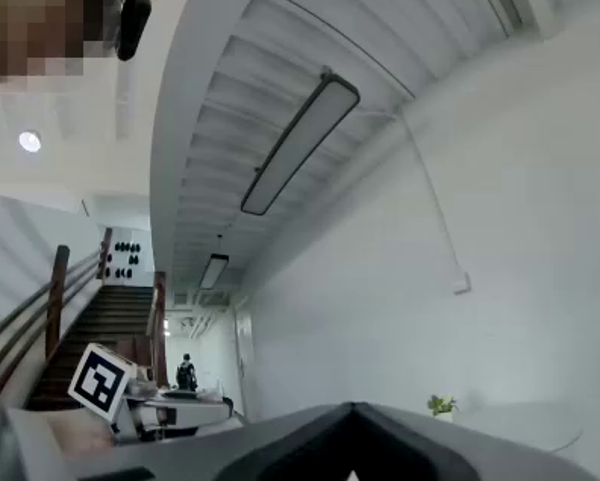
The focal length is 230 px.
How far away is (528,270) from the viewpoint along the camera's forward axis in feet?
2.02

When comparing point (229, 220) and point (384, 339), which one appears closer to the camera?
point (384, 339)

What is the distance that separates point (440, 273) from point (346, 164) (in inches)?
47.70

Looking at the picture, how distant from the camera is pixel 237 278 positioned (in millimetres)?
3777

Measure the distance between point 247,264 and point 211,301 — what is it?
1371mm

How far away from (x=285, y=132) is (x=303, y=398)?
6.766 feet

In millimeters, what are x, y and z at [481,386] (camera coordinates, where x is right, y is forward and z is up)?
(759, 647, -610)

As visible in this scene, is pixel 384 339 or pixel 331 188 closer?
pixel 384 339

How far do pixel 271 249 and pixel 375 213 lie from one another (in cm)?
162.6

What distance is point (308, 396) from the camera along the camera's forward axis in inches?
68.10

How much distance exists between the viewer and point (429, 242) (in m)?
1.06

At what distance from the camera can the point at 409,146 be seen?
4.267 ft

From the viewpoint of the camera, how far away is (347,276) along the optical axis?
1.56 meters

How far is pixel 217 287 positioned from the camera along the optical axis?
12.658ft

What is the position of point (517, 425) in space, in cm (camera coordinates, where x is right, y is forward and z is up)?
(84.0, 44.9, -71.9)

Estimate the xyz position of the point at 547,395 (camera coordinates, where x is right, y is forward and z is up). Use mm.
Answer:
(904, 401, -547)

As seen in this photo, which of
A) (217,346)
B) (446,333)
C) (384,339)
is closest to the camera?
(446,333)

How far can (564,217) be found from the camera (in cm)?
52.3

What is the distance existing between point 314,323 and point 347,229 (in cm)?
82.0

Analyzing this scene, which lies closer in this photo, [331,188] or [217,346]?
[331,188]

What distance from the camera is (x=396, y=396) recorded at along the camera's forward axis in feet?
3.31

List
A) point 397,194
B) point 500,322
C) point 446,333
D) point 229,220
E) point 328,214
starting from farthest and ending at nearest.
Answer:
1. point 229,220
2. point 328,214
3. point 397,194
4. point 446,333
5. point 500,322

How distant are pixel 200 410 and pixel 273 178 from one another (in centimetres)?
143.1
